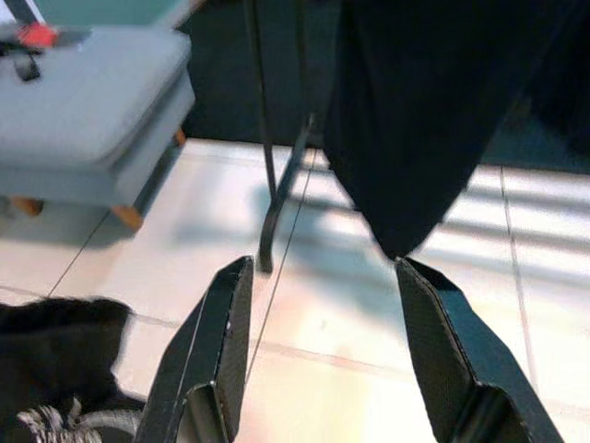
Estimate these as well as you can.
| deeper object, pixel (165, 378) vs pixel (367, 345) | Pixel (367, 345). |
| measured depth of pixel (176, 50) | 100.5 centimeters. |
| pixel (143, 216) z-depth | 110.7 centimeters. |
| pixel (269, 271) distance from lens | 94.5 centimeters. |
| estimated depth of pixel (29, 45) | 98.3 centimeters. |
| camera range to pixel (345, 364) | 81.5 centimeters. |
